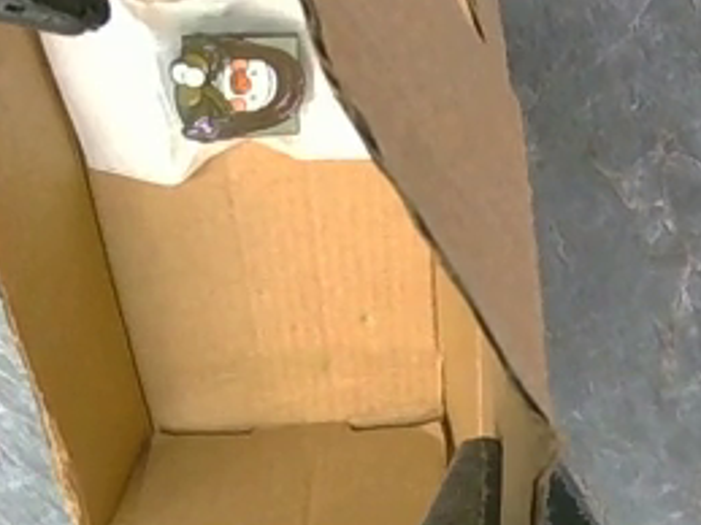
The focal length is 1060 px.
point <147, 250> depth estimate (millimeters)	288
Euclidean point <147, 250>–point <106, 510> (millimeters)	70
farther from camera (point <106, 510> vs point <17, 288>)	point <106, 510>
point <74, 120> depth (millimeters)	263
farther from lens, point <185, 36> or point <139, 290>	point <139, 290>
dist point <55, 201> to point <74, 120> (millimeters)	20
camera range to point <55, 201> (millimeters)	261
Distance (point <17, 288>, point <139, 290>) (millimeters)	52
